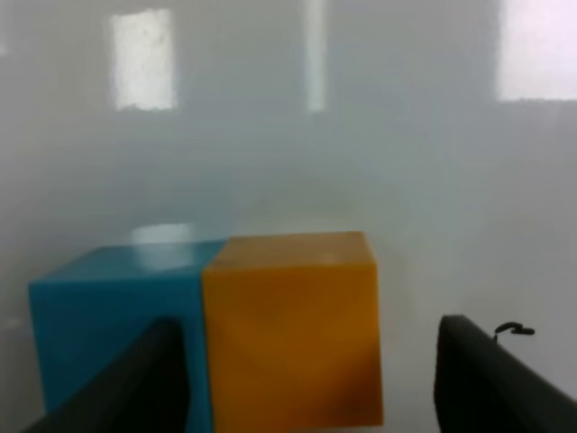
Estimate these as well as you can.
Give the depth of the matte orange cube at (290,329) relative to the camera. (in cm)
Roughly 12.5 cm.
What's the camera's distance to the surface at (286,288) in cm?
That's 12.3 cm.
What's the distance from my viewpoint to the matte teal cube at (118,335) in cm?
Close to 12.4 cm.
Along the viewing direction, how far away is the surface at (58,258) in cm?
Around 16.6 cm.
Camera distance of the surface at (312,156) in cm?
It's roughly 16.0 cm from the lens.
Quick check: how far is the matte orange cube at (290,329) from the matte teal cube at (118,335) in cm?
About 3.9 cm apart.
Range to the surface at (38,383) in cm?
I'd say 17.2 cm.
